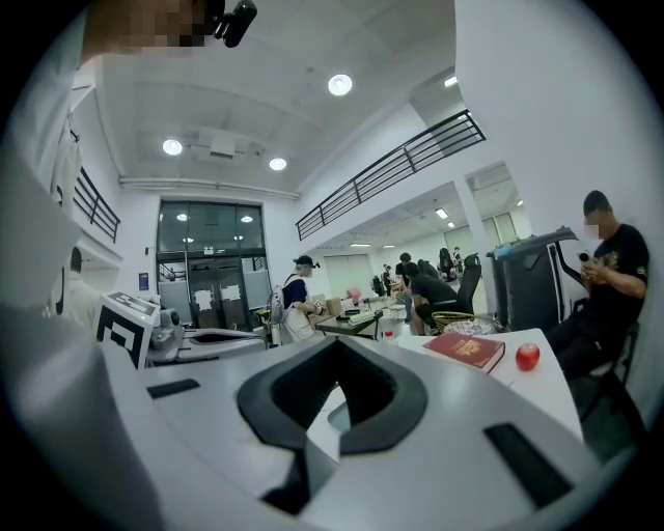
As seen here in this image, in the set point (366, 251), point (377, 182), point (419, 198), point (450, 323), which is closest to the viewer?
point (450, 323)

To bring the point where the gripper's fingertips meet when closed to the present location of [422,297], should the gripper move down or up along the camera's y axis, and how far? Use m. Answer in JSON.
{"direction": "down", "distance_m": 0.369}

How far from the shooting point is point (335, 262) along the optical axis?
702.8 cm

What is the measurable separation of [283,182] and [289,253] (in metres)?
2.97

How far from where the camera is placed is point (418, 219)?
4536 millimetres

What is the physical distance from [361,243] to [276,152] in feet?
14.47

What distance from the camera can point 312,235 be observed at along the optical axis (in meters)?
5.40

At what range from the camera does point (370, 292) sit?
7.61 metres

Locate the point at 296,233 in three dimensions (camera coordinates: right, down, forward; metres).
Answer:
(-1.603, -1.158, 6.140)

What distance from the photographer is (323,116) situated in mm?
3506

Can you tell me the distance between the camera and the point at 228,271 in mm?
4478

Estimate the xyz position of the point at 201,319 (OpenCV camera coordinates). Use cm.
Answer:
(-396.9, 169.8, 364.9)

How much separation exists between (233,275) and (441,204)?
6.52 m

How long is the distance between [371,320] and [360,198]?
322.4 cm

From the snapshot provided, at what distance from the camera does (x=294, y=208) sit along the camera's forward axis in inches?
246.41

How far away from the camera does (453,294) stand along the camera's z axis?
1.57 m

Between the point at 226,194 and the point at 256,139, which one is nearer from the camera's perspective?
the point at 256,139

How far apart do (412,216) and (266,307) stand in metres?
5.49

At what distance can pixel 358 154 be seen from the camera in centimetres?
384.4

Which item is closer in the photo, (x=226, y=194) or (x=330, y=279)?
(x=226, y=194)

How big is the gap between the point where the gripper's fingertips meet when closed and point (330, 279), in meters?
6.67

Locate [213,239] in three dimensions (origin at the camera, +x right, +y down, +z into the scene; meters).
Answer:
(-4.025, -0.773, 4.346)

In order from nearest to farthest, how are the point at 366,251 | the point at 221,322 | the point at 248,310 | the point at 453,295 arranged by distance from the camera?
the point at 453,295 → the point at 221,322 → the point at 248,310 → the point at 366,251

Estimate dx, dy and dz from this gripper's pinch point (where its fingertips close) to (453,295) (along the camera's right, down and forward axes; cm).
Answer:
(137.9, 32.6, 145.4)

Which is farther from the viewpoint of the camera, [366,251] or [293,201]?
[366,251]

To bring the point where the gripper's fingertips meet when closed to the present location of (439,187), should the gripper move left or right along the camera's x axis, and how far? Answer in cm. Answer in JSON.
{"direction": "right", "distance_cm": 189.4}

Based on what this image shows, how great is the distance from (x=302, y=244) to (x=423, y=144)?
194.01 inches
